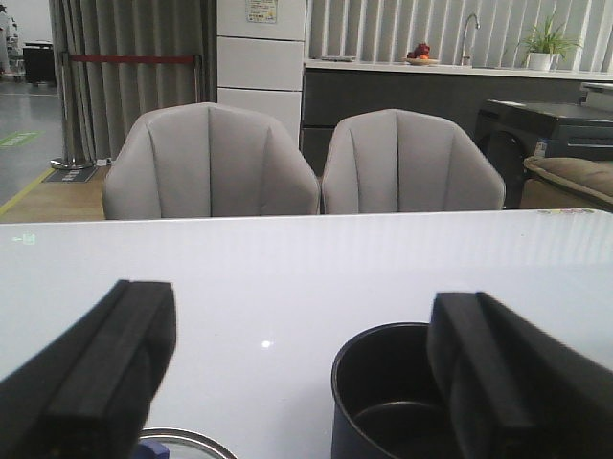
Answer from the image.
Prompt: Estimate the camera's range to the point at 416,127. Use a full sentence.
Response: The distance between the lens and the point at 416,127 is 1.285 m.

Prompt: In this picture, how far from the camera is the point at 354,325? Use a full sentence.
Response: Relative to the camera, the point at 354,325 sits at a depth of 0.581 m.

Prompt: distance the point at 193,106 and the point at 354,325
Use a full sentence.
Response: The real-world distance between the point at 193,106 and the point at 354,325 is approximately 0.792 m.

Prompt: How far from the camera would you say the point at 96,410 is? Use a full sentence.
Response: The camera sees the point at 96,410 at a depth of 0.071 m.

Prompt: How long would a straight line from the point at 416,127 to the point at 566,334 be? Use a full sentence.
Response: Measured in 3D, the distance from the point at 416,127 to the point at 566,334 is 0.793 m.

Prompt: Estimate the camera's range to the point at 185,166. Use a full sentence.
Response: In camera coordinates, the point at 185,166 has a depth of 1.136 m.

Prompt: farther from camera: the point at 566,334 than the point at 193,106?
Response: No

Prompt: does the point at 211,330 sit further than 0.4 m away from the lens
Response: Yes

